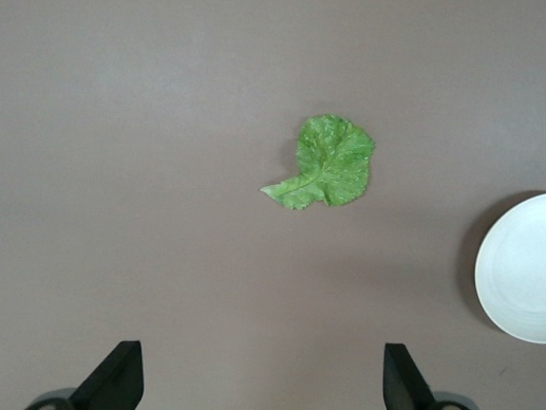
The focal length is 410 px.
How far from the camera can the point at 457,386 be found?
0.630 metres

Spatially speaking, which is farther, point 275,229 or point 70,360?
point 70,360

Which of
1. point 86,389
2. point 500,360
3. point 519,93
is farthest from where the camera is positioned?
point 500,360

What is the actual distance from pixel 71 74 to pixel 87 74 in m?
0.024

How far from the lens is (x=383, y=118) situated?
22.78 inches

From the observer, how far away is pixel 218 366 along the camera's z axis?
0.656 m

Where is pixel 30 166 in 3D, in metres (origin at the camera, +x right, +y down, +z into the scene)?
(-0.366, -0.058, 0.629)

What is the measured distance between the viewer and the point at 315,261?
2.027 ft

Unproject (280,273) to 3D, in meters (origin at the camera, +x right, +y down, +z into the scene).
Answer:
(0.012, 0.104, 0.625)

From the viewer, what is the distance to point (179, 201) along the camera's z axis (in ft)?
2.032

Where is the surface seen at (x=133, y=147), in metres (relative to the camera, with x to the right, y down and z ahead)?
(-0.205, -0.085, 0.612)

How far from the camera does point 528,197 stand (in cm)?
57.8

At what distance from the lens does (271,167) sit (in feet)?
1.974

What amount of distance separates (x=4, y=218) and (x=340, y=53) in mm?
565

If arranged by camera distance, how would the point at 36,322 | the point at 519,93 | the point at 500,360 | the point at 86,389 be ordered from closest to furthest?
1. the point at 86,389
2. the point at 519,93
3. the point at 500,360
4. the point at 36,322

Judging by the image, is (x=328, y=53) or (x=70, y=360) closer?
(x=328, y=53)

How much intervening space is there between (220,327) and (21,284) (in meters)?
0.324

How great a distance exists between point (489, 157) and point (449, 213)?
0.319 feet

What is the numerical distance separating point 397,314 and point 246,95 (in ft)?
1.308

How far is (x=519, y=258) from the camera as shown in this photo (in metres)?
0.582

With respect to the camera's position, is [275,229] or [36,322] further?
[36,322]

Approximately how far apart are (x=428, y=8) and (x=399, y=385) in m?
0.563

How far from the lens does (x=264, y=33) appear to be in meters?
0.573
